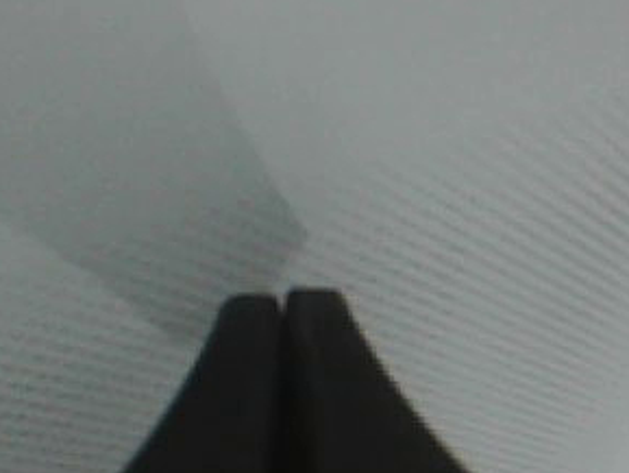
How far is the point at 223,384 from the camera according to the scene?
9.8 centimetres

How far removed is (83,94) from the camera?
103mm

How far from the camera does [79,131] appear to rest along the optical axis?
4.16 inches

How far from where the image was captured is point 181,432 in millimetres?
90

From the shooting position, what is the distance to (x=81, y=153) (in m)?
0.11

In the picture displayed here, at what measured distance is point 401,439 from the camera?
0.09 meters

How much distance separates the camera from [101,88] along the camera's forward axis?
103 millimetres
